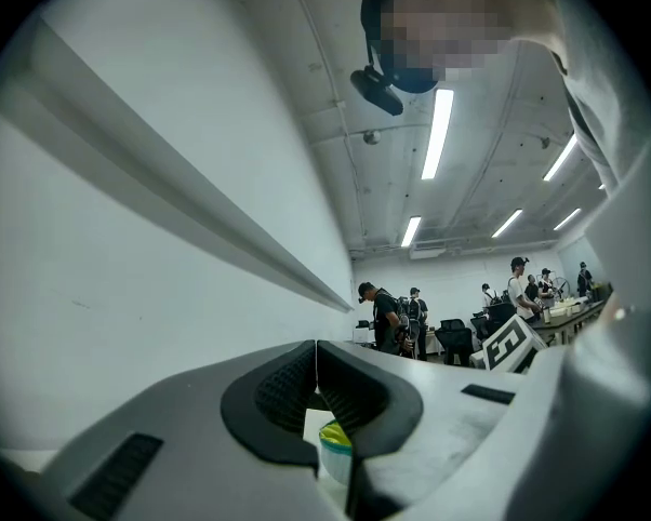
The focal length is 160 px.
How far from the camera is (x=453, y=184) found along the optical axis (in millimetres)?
2675

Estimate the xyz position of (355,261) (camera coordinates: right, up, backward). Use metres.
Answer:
(0.950, -0.017, -5.195)

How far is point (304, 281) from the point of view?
5.084 ft

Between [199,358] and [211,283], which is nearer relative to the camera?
[199,358]

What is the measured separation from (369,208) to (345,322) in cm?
256.5

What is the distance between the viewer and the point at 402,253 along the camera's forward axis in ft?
16.202

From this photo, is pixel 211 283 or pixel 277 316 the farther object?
pixel 277 316

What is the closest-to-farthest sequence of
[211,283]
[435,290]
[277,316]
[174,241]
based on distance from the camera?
[174,241] → [211,283] → [277,316] → [435,290]

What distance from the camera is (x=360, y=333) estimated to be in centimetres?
268.4

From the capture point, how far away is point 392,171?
244.2 cm

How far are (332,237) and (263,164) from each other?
1724 millimetres

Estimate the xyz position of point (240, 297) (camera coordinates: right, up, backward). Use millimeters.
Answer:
(-405, -179, -715)

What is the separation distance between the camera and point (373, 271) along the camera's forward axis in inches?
195.33

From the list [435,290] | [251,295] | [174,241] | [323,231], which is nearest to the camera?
[174,241]

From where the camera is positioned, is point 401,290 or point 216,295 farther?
point 401,290

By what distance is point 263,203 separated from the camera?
2.380 feet

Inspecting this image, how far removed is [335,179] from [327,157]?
1.390 ft

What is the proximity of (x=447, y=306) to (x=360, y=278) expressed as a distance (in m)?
2.748

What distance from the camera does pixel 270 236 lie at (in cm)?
76.9

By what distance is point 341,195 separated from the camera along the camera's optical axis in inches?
105.54

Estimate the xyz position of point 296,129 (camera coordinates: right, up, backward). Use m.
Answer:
(-0.263, 1.283, -1.331)

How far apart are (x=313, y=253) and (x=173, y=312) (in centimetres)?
108.9

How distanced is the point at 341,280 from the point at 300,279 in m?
1.328
